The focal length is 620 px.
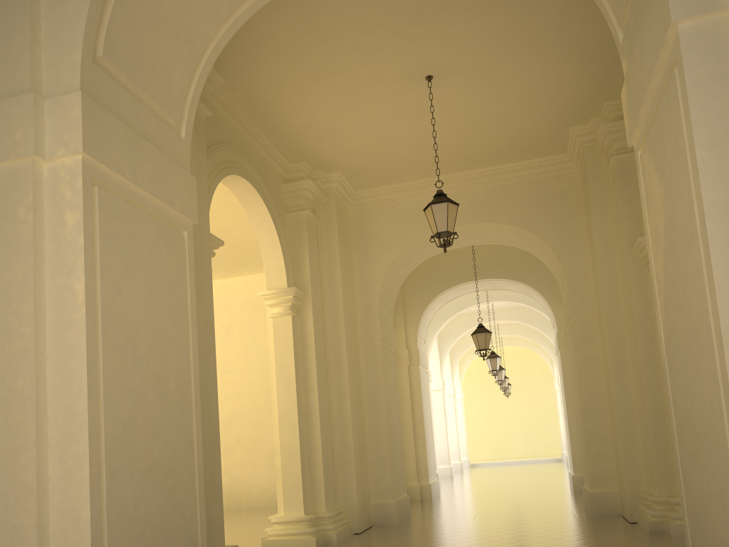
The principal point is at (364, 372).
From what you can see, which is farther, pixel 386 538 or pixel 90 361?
pixel 386 538

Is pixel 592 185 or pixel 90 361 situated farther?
pixel 592 185

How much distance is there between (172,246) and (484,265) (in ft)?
40.7

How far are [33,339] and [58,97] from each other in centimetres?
163

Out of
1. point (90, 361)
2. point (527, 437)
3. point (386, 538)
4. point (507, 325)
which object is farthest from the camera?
point (527, 437)

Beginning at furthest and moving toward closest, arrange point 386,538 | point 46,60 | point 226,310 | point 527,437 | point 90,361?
point 527,437, point 226,310, point 386,538, point 46,60, point 90,361

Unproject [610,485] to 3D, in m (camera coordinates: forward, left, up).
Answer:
(10.97, -4.33, -1.98)

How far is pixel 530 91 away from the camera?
30.6 feet

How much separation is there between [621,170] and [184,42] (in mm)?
7150

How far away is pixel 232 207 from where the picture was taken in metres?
13.1

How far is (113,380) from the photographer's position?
13.7 ft

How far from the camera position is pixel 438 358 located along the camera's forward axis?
25488mm

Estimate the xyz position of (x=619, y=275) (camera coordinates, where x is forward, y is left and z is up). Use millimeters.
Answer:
(10293, -4202, 1613)

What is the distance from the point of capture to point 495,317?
82.7ft

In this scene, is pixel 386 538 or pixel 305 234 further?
pixel 305 234

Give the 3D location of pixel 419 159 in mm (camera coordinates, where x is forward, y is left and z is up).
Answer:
(11275, -998, 3865)

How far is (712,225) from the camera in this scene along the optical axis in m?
3.08

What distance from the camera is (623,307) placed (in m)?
10.2

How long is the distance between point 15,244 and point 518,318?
2260 cm

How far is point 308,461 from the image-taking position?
34.7 ft

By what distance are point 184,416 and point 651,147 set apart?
3.88 meters

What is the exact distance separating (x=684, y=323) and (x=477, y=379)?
34817 mm

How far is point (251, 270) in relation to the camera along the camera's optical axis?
17667 mm
